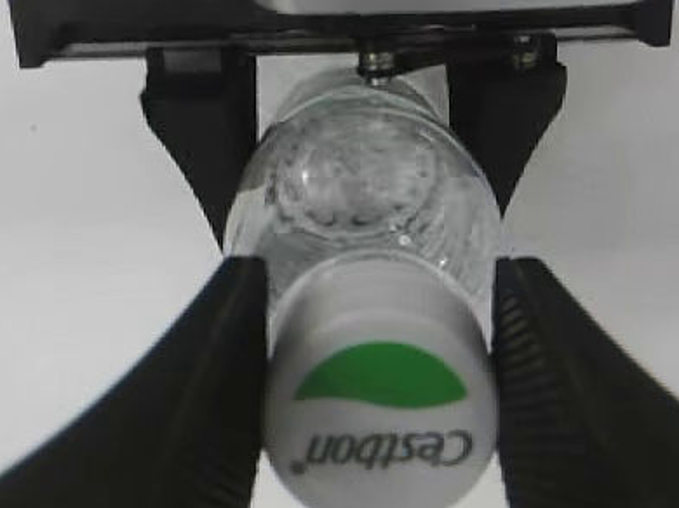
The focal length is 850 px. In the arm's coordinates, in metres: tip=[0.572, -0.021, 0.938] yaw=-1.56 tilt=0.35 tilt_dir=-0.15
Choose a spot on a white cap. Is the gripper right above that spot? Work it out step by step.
White cap: at (382, 430)
Going straight down, the gripper lands at: (384, 324)
Error right in the picture: about -0.001 m
Error up in the picture: about -0.007 m
Picture right, in the arm's axes = (cos(yaw), sin(yaw)) = (cos(-1.56), sin(-1.56)) = (0.011, -1.000)
Picture up, in the arm's axes = (-sin(yaw), cos(yaw)) = (1.000, 0.011)
Move = error right * picture right + error up * picture up = -0.001 * (0.011, -1.000) + (-0.007) * (1.000, 0.011) = (-0.007, 0.001) m
Goal = tip + move = (0.572, -0.021) + (-0.007, 0.001) = (0.565, -0.020) m
Distance to move = sqrt((-0.007)^2 + 0.001^2) = 0.007 m
Lined up (within 0.02 m)? 0.007 < 0.02, so yes
